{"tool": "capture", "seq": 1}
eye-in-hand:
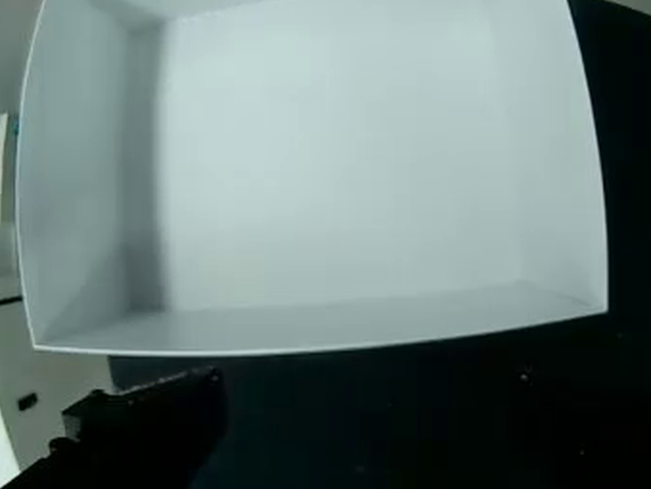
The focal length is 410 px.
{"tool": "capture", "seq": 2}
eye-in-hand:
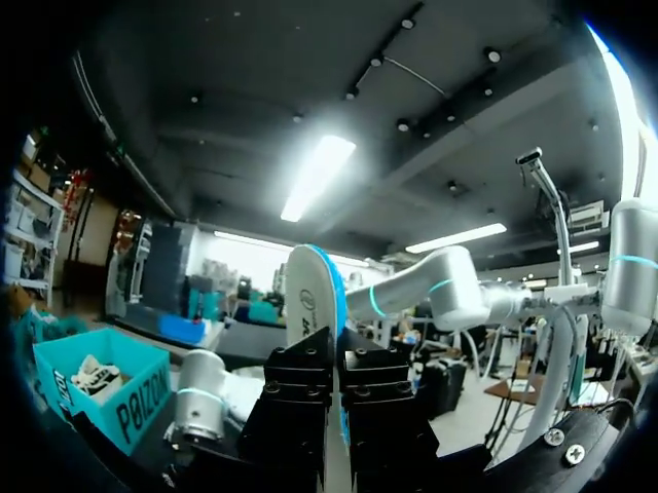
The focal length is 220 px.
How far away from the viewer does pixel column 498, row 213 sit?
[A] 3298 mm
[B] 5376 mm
A

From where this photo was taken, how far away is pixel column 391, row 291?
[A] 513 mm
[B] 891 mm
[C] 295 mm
A

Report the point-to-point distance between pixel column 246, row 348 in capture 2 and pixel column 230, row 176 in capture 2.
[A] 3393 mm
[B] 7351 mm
A

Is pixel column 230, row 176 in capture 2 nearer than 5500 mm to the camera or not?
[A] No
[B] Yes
B

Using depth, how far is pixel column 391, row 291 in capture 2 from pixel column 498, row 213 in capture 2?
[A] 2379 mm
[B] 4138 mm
B

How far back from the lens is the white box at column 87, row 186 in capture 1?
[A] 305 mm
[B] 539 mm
A

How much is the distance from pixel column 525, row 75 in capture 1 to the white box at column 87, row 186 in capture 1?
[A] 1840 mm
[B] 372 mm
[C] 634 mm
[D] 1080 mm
B

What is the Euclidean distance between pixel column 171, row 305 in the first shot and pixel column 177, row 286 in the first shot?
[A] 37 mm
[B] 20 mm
B

